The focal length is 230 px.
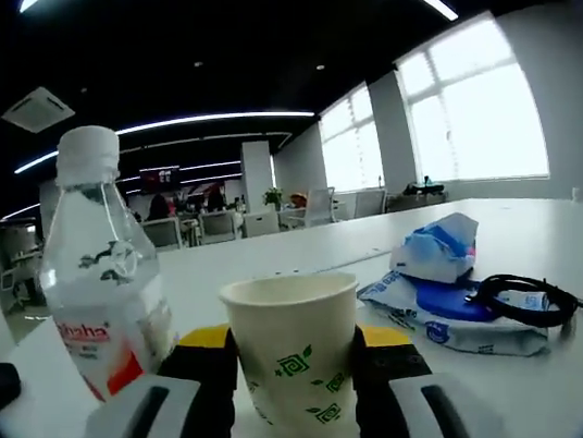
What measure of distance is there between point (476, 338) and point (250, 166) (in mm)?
5180

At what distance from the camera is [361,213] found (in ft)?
7.786

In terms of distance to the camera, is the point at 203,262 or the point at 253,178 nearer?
the point at 203,262

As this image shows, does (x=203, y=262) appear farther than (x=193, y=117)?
No

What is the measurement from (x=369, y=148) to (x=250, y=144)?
2800mm

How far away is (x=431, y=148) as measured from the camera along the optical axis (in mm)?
2249

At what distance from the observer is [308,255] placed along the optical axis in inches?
21.49

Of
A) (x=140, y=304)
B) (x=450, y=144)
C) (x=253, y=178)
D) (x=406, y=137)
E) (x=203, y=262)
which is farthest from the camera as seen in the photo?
(x=253, y=178)

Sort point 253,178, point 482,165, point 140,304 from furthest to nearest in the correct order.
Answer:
point 253,178, point 482,165, point 140,304

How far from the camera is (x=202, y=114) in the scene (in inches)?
136.58

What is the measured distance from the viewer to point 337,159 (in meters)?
4.134

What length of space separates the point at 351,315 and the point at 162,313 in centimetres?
8.2

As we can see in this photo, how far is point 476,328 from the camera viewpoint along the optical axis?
123 millimetres

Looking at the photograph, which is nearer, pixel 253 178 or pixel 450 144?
pixel 450 144

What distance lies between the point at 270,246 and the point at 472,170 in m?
2.266

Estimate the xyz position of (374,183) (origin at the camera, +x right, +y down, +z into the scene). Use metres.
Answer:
(1.245, -0.532, 3.268)

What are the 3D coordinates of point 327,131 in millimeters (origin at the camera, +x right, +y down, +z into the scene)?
(717, -1749, 4321)

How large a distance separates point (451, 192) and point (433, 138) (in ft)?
2.217

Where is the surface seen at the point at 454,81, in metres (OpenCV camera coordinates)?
(1.764, -1.521, 1.702)

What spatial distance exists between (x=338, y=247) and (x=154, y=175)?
10.203 ft

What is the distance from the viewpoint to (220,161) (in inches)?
199.39

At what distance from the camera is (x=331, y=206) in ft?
9.091

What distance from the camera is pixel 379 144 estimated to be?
117.55 inches
